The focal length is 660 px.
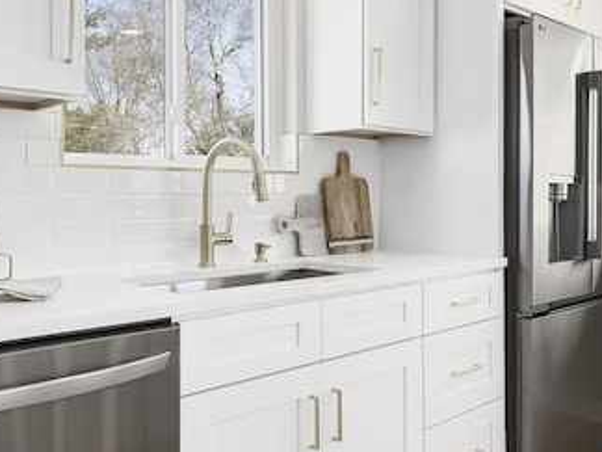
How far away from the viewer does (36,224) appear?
196 centimetres

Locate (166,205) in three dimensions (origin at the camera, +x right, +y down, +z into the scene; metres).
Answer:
(-0.44, -0.07, 2.24)

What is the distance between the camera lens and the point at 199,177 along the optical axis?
2.32 meters

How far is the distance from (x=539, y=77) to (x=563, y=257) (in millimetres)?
701

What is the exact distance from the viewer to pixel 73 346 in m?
1.33

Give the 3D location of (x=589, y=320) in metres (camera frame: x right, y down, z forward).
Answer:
(1.19, 0.39, 2.62)

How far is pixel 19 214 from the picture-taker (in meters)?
1.93

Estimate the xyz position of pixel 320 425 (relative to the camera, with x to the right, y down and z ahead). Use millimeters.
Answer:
(57, 537, 1804)

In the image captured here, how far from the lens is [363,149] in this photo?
9.21ft

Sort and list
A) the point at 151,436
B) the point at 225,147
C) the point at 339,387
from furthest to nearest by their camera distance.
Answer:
the point at 225,147, the point at 339,387, the point at 151,436

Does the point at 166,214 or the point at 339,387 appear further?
the point at 166,214

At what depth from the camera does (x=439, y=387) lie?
2175 millimetres

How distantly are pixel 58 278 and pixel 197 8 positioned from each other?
1155 mm

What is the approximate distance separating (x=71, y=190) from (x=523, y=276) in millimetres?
1568

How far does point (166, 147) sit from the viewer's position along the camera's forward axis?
2351 millimetres

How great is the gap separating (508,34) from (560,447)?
159 cm

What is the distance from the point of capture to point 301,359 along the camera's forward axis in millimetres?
1767

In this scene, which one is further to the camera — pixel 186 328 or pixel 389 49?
pixel 389 49

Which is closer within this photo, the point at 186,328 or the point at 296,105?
the point at 186,328

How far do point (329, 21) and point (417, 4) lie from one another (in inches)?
14.2

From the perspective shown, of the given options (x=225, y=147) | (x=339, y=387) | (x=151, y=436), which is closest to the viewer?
(x=151, y=436)

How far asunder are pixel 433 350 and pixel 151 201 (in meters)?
1.05

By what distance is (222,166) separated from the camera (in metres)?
2.38
